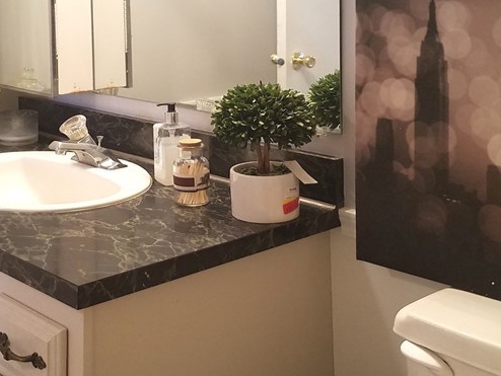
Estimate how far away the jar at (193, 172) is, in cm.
160.7
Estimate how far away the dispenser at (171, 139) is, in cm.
178.2
